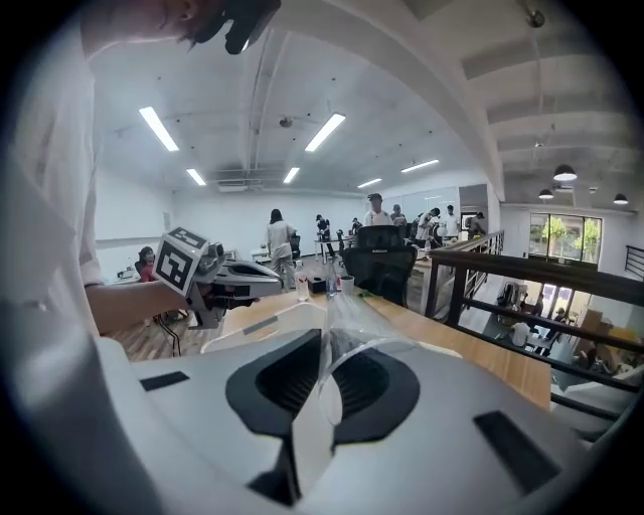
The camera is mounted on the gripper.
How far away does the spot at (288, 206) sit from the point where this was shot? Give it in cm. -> Around 548.8 centimetres
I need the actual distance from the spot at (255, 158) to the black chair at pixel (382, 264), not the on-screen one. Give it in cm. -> Around 453.9 centimetres
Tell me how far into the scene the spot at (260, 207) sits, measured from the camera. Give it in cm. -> Around 509.0 centimetres
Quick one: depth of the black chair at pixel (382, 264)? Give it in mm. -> Around 993 millimetres
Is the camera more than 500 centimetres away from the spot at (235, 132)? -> No
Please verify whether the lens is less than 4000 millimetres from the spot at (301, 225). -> No
